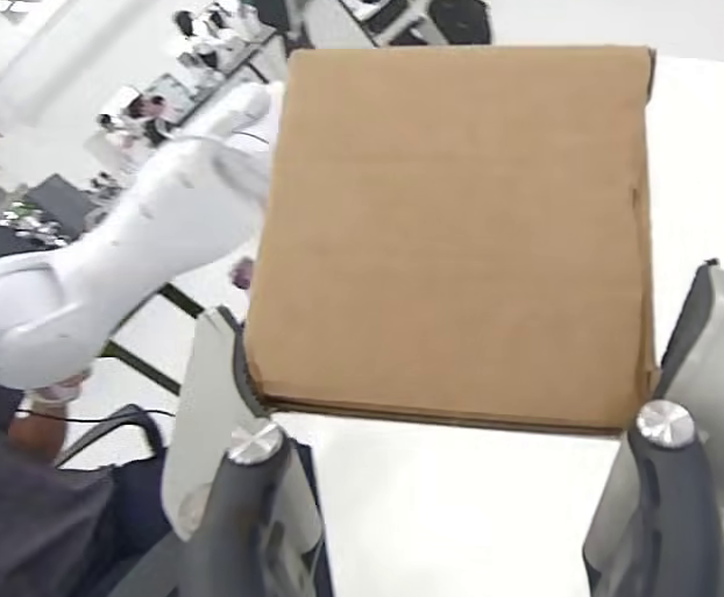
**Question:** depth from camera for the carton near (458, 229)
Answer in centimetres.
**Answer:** 11.0 cm

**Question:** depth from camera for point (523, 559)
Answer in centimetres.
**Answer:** 35.8 cm

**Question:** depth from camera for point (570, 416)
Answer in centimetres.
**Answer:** 9.6 cm

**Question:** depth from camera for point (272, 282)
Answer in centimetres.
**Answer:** 11.8 cm

